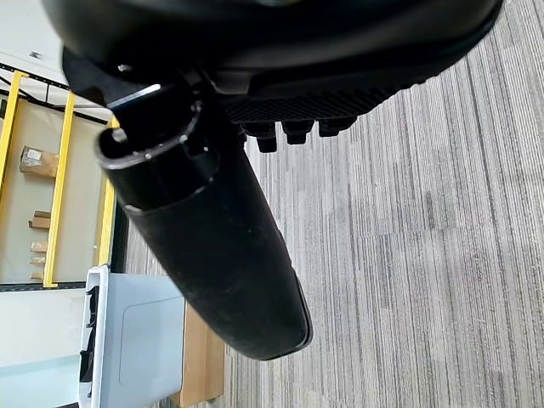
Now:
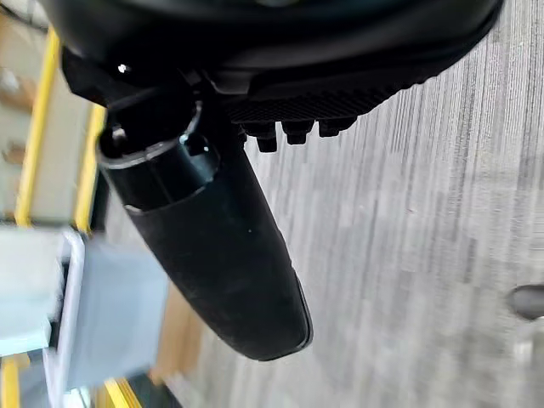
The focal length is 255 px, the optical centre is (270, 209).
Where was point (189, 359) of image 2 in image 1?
[214, 388]
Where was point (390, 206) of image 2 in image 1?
[354, 189]
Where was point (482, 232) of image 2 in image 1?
[424, 187]
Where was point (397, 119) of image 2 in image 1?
hidden
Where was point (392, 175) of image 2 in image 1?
[349, 165]
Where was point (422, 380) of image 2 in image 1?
[415, 326]
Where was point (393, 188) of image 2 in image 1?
[352, 175]
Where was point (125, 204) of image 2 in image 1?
on the gripper
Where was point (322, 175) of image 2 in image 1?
[298, 182]
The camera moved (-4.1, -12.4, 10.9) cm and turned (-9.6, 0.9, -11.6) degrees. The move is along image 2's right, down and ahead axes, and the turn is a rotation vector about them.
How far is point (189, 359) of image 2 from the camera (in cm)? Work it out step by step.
In image 1: (214, 388)
Lens distortion: small
Without the rotation = (214, 388) rotated by (9.6, -0.9, 11.6) degrees = (187, 318)
Shift in y = 318 - 359 = -41 px
Pixels from centre = 318 - 209 = 109 px
Depth = (focal length · move down - pixels from centre · move ahead) / shift = (255 · (-12.4) - 109 · 10.9) / (-41) = (-3162 - 1188.1) / (-41) = -4350.1 / (-41) = 106.1 cm
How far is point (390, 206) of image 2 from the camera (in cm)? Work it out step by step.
In image 1: (354, 189)
Lens distortion: small
Without the rotation = (354, 189) rotated by (9.6, -0.9, 11.6) degrees = (358, 163)
Shift in y = 163 - 206 = -43 px
Pixels from centre = 163 - 209 = -46 px
Depth = (focal length · move down - pixels from centre · move ahead) / shift = (255 · (-12.4) - (-46) · 10.9) / (-43) = (-3162 - (-501.4)) / (-43) = -2660.6 / (-43) = 61.9 cm
